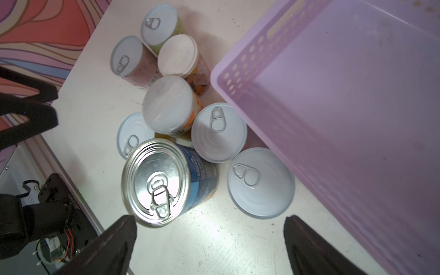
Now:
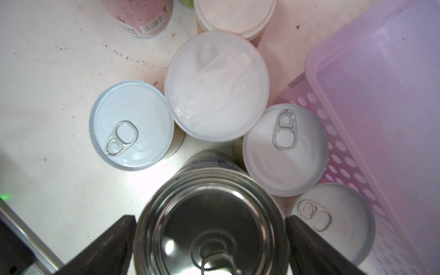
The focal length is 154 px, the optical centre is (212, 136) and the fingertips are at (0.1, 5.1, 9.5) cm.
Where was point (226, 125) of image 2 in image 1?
[171, 121]
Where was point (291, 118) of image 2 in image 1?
[220, 111]
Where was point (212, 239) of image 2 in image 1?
[156, 178]
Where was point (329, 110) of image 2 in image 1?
[229, 101]
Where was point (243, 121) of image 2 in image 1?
[180, 117]
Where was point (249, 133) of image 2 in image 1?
[195, 125]
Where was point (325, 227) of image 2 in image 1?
[256, 183]
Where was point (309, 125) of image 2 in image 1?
[232, 114]
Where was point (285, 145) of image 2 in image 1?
[218, 129]
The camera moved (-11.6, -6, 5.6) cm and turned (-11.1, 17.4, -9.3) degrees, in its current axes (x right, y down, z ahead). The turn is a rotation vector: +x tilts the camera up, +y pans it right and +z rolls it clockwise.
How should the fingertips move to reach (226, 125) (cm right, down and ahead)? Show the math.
In image 1: (171, 121)
Lens distortion: small
Corrected for the turn = (171, 121) rotated by (11.1, -17.4, 9.3) degrees = (118, 73)
Disparity in x = 118 - 226 = -108 px
Pixels from centre = 118 - 212 = -94 px
Depth = (focal length × move right - pixels from centre × move ahead) / disparity = (154 × (-11.6) - (-94) × 5.6) / (-108) = (-1786.4 - (-526.4)) / (-108) = -1260 / (-108) = 11.7 cm
Right of the camera = (x - centre x) × depth / focal length = (226 - 212) × 11.7 / 154 = 1.1 cm
Down from the camera = (y - centre y) × depth / focal length = (125 - 136) × 11.7 / 154 = -0.8 cm
From the fingertips = (right, down, depth) - fingertips = (1.1, -0.8, 11.7) - (0.1, 5.1, 9.5) = (1.0, -5.9, 2.2) cm
Between the fingers? no
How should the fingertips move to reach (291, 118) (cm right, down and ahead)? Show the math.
In image 1: (220, 111)
Lens distortion: small
Corrected for the turn = (220, 111) rotated by (11.1, -17.4, 9.3) degrees = (179, 75)
Disparity in x = 179 - 291 = -112 px
Pixels from centre = 179 - 212 = -33 px
Depth = (focal length × move right - pixels from centre × move ahead) / disparity = (154 × (-11.6) - (-33) × 5.6) / (-112) = (-1786.4 - (-184.8)) / (-112) = -1601.6 / (-112) = 14.3 cm
Right of the camera = (x - centre x) × depth / focal length = (291 - 212) × 14.3 / 154 = 7.3 cm
Down from the camera = (y - centre y) × depth / focal length = (118 - 136) × 14.3 / 154 = -1.7 cm
From the fingertips = (right, down, depth) - fingertips = (7.3, -1.7, 14.3) - (0.1, 5.1, 9.5) = (7.2, -6.8, 4.8) cm
Between the fingers? no
